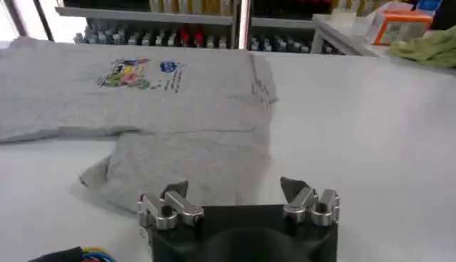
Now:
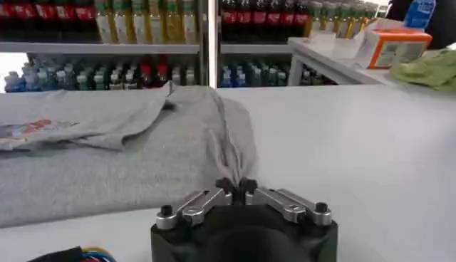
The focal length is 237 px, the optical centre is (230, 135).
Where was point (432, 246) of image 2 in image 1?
[364, 147]
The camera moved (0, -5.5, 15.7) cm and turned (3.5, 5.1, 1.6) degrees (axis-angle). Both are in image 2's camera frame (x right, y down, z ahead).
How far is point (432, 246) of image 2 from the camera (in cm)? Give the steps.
Match in image 1: (364, 147)
Lens distortion: small
Corrected for the turn = (364, 147) rotated by (-3.5, -5.1, -1.6) degrees = (338, 157)
Parallax in x = 338 - 432 = -94 px
Pixels from centre = 338 - 230 = 108 px
Depth = (focal length * move right - pixels from centre * move ahead) / parallax = (237 * 0 - 108 * 15.7) / (-94) = (0 - 1695.6) / (-94) = -1695.6 / (-94) = 18.0 cm
